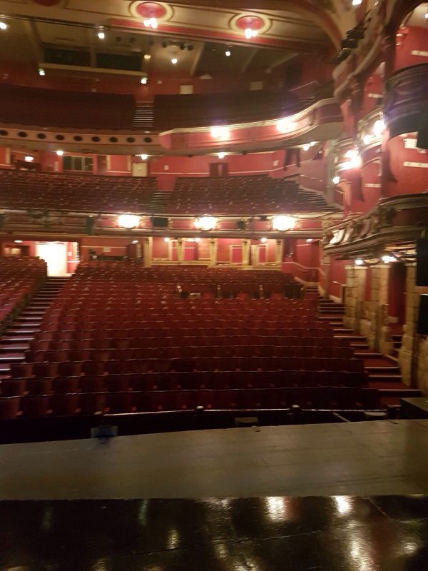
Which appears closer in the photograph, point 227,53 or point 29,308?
point 29,308

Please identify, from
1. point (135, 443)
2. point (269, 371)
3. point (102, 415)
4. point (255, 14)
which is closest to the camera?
point (135, 443)

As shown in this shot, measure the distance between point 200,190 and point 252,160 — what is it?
299cm

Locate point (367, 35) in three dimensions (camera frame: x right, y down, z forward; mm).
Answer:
(2982, -4873, 7066)

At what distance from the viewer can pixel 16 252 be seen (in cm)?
1521

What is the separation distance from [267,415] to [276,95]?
14541 mm

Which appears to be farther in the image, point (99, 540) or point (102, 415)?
point (102, 415)

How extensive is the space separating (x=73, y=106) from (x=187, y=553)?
1759 centimetres

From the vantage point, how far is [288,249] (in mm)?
14930

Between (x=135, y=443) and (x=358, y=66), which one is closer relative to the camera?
(x=135, y=443)

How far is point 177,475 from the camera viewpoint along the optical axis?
2.13 m

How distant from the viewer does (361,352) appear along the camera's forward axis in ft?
22.8

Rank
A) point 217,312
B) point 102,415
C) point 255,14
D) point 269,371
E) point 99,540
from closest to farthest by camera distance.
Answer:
point 99,540 → point 102,415 → point 269,371 → point 217,312 → point 255,14

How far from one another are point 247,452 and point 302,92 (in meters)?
14.8

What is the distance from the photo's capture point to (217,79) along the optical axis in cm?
1656

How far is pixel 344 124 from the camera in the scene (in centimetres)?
910

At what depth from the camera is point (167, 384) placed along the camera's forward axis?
4367mm

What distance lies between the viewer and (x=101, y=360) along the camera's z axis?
4.88 m

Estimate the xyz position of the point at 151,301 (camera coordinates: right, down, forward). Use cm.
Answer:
(-139, 36, 809)

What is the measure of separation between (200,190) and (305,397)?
12.5m

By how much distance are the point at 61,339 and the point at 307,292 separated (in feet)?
24.8

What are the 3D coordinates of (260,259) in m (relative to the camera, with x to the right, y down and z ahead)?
(1.91, -1.08, 15.09)

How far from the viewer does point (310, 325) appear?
6.67 m
